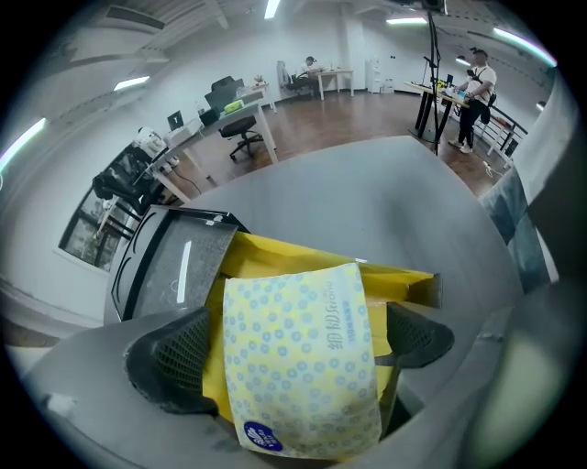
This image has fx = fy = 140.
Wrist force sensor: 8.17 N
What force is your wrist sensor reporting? 8.17 N
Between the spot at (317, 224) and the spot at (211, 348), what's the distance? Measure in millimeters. About 216 millimetres.
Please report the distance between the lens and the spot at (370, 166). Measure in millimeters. It's roughly 227 millimetres from the lens.
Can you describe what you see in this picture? A patterned soft package sits between two black gripper fingers above an open yellow box on a grey table, with desks, chairs and people in a white-walled room behind.
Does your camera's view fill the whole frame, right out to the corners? No, the wide fisheye view leaves the corners of the frame black.
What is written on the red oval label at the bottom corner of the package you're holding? The label is dark blue, not red.
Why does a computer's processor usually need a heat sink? It draws heat away from the processor so that it doesn't overheat.
